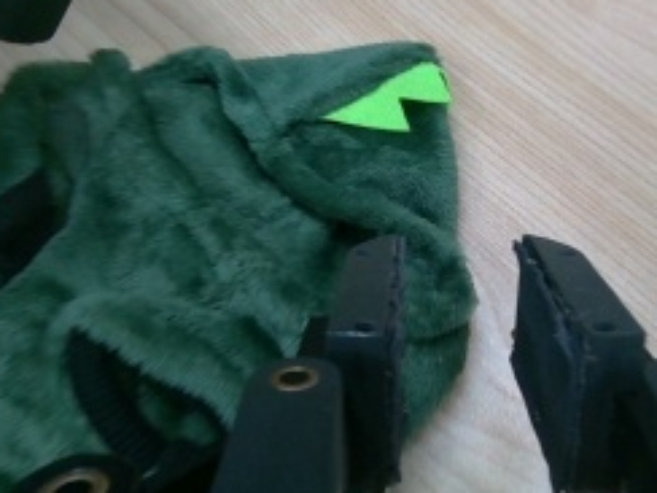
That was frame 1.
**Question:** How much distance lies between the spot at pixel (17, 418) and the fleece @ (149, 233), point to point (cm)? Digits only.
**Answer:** 5.6

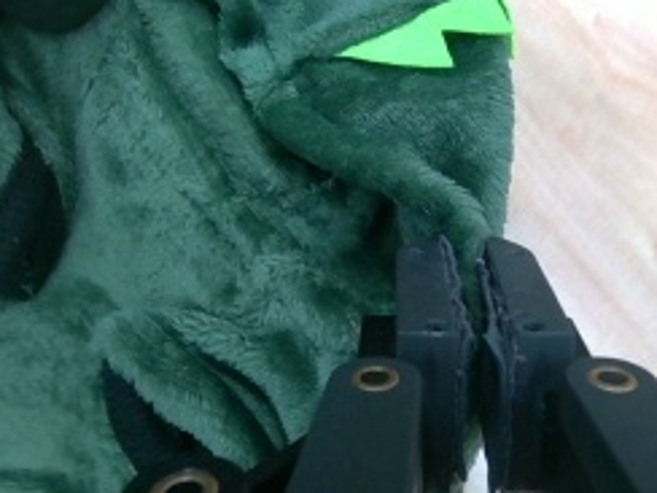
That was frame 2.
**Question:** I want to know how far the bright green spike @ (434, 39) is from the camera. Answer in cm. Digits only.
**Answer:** 11.1

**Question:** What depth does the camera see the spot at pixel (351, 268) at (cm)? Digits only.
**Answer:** 11.4

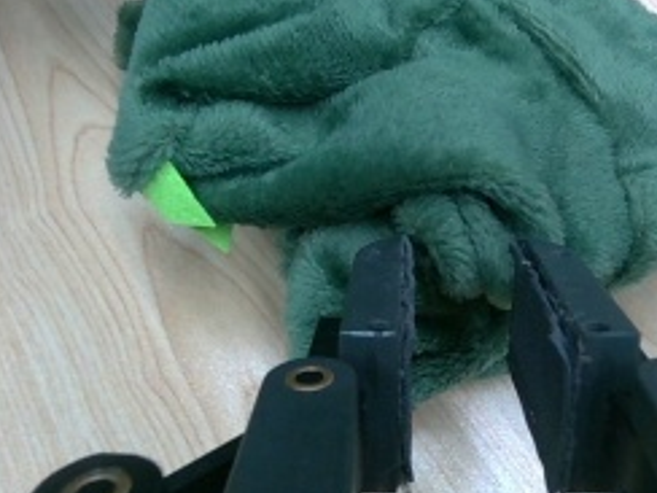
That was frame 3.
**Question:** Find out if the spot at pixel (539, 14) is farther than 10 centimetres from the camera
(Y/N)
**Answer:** Y.

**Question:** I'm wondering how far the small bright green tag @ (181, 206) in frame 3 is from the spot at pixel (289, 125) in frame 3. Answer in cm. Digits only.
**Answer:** 2.9

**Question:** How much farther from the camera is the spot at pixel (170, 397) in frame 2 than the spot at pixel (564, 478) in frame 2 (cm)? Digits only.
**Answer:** 4.1

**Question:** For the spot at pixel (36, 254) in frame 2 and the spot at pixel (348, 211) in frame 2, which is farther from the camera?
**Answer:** spot at pixel (36, 254) in frame 2

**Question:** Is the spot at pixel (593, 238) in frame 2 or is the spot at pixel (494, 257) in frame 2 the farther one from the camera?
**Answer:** spot at pixel (593, 238) in frame 2

